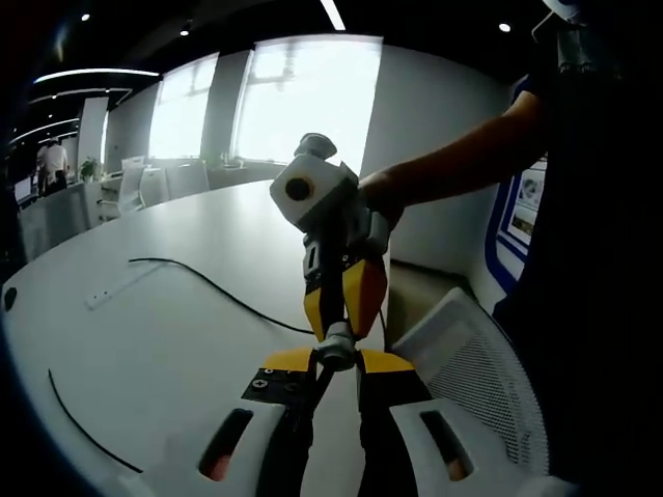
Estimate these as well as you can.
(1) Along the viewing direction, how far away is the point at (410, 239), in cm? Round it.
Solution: Somewhere near 231 cm.
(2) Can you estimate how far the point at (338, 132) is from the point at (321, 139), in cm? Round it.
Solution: Just about 229 cm.
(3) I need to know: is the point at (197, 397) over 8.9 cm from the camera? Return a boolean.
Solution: True
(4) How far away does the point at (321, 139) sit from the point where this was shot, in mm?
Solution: That's 207 mm.
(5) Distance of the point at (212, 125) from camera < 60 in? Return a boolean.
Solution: False
